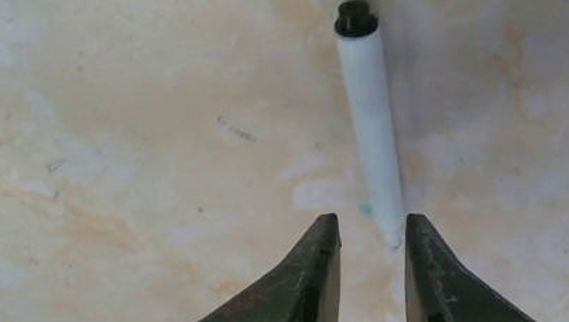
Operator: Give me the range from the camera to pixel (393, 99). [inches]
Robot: 6.0 in.
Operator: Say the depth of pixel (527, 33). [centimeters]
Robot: 13.4 cm.
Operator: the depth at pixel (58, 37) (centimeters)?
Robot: 14.7 cm.
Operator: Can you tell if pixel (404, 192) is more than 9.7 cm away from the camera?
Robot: Yes.
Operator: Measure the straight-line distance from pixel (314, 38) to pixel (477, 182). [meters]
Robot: 0.067 m.
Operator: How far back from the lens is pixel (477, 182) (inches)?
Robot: 6.7 in.
